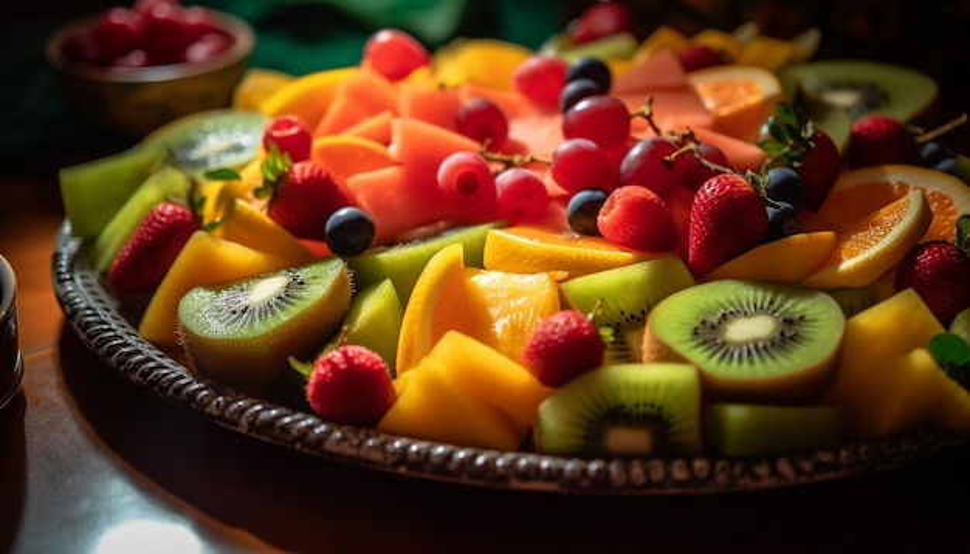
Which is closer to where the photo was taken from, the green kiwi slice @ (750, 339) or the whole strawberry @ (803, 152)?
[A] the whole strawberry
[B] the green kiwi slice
B
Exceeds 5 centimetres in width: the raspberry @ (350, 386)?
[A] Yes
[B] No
B
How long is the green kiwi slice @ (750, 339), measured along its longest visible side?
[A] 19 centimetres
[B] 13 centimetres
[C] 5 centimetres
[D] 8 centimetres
C
